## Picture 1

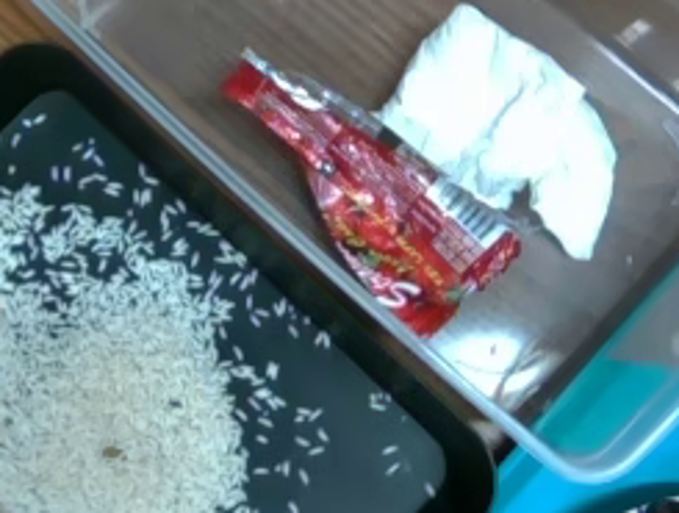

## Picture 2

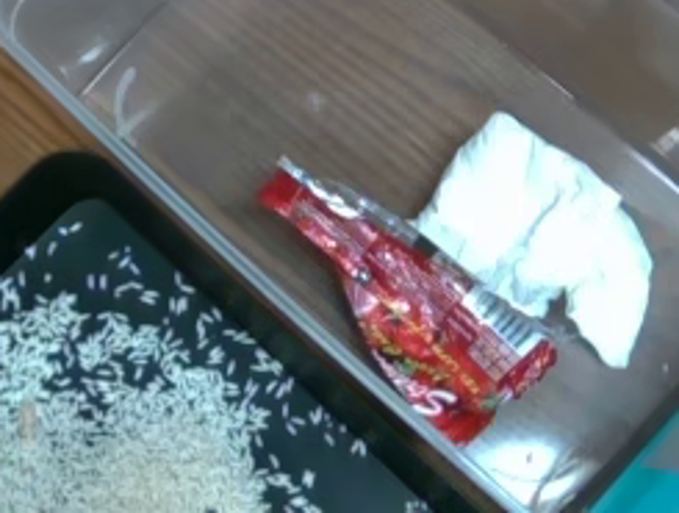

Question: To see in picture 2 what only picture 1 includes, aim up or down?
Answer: down

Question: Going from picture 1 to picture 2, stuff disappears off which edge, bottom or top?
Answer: bottom

